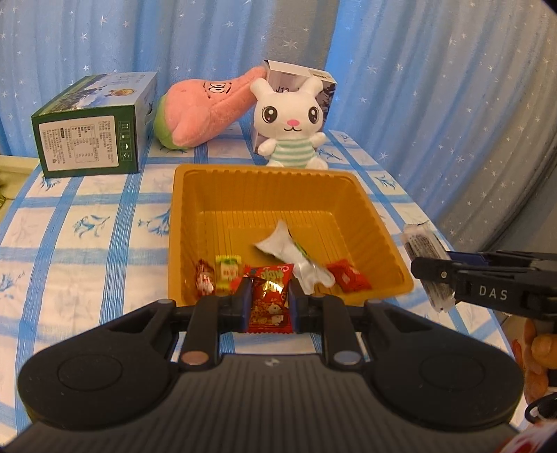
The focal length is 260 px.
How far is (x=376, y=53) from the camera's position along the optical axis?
579 millimetres

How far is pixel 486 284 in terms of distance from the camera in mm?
116

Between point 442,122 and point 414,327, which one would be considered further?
point 442,122

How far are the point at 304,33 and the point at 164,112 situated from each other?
383 millimetres

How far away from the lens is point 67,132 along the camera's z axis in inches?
12.16

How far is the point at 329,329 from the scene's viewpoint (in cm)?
7.5

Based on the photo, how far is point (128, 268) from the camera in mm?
279

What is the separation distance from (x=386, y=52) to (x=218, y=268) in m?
0.708

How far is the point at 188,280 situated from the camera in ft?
0.803

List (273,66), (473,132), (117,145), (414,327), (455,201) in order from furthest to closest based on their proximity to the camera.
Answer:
(455,201), (473,132), (273,66), (117,145), (414,327)

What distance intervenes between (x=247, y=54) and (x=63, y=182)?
0.553m

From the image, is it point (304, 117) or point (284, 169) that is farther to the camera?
point (304, 117)

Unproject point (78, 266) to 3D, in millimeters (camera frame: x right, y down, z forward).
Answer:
(-244, 58, 258)

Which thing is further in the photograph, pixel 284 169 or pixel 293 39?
pixel 293 39

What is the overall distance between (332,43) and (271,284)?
0.707m

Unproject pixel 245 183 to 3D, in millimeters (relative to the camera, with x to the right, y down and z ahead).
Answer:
(-37, -53, 360)

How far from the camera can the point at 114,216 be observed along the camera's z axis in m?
0.328

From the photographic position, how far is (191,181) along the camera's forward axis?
0.332m

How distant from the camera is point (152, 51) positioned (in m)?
0.565

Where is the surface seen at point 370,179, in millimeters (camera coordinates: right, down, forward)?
(222, -93, 552)

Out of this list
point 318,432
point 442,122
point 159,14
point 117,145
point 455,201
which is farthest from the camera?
point 455,201

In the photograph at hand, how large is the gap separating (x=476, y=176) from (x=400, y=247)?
86.5cm

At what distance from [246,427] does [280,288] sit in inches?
4.31
